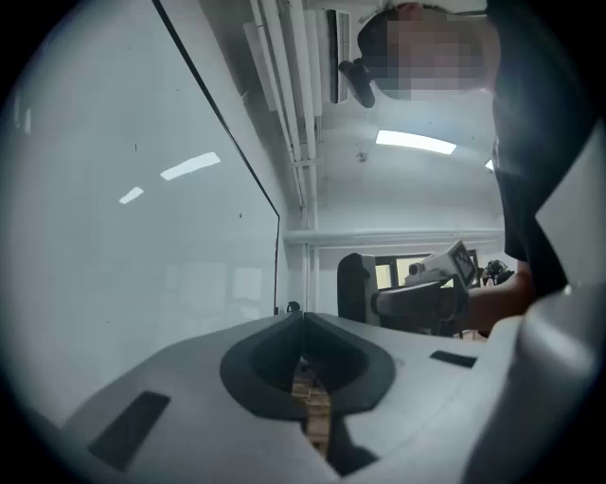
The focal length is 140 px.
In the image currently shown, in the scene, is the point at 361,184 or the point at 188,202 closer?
the point at 188,202

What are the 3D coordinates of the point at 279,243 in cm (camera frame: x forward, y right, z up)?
(211.0, -35.0, -1.9)

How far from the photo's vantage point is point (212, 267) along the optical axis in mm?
333

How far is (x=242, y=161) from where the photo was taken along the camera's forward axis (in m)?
0.48

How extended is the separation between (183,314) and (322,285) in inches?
93.94

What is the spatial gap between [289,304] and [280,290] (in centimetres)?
24.5

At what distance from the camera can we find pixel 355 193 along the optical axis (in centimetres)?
283.2

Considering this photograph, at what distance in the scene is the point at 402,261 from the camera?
8.830ft

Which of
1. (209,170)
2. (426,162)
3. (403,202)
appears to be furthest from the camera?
(403,202)

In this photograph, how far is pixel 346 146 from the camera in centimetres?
208.5

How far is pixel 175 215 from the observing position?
8.89 inches

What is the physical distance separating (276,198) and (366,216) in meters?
1.77

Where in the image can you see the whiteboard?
(115,235)

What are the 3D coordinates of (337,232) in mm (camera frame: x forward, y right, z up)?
(2199, 537, 159)

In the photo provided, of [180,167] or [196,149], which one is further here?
[196,149]

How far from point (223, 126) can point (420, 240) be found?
11.425 ft

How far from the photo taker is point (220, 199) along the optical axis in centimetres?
36.7

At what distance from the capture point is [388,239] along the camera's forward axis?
2283 millimetres
